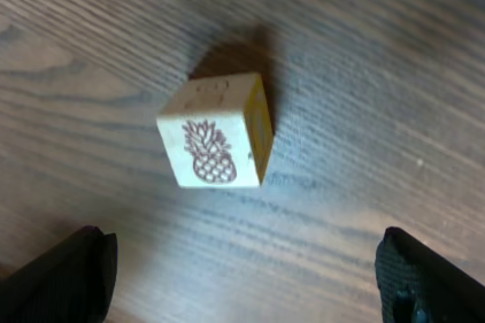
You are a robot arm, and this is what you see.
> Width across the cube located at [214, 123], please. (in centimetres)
approximately 4.0 cm
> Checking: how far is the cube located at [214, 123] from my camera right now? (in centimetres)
approximately 11.6 cm
